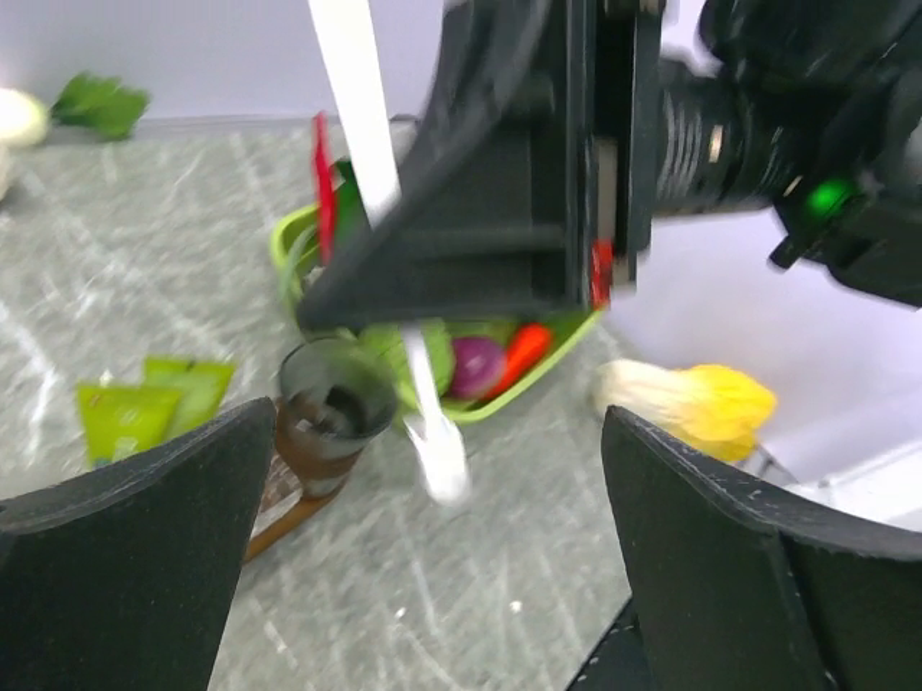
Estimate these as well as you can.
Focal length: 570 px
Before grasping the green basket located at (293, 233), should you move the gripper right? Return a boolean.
false
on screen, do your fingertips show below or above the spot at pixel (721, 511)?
above
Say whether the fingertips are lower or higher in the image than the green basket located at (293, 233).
lower
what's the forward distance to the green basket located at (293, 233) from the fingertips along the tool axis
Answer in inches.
13.6
